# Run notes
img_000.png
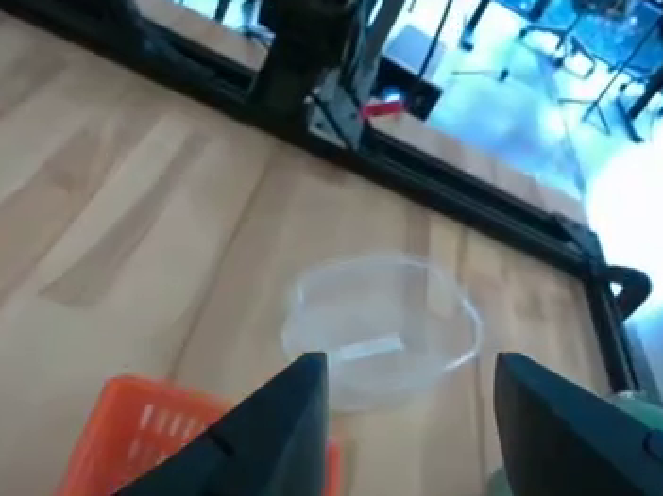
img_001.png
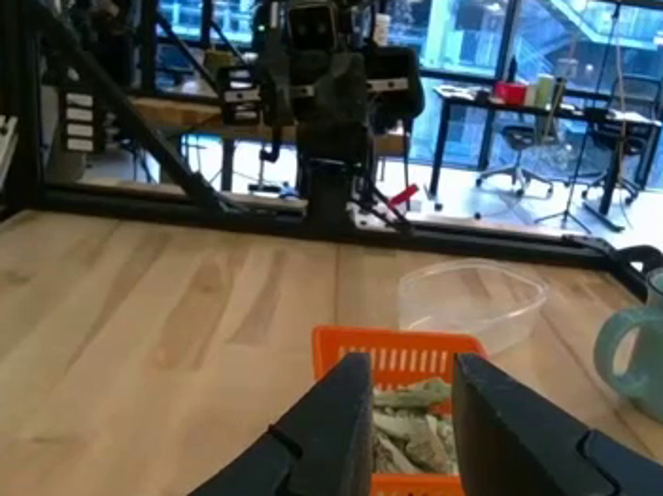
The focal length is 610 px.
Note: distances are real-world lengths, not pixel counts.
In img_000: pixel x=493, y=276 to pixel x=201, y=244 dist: 28.0 centimeters
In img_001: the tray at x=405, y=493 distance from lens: 27.9 centimeters
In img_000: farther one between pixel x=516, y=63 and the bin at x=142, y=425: Pixel x=516, y=63
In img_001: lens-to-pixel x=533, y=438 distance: 7.1 centimeters
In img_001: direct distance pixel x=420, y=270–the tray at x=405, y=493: 42.5 centimeters
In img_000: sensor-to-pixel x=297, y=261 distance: 47.6 centimeters
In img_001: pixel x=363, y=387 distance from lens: 8.9 centimeters
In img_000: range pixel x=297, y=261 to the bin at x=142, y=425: 21.2 centimeters
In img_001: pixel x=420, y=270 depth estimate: 68.9 centimeters
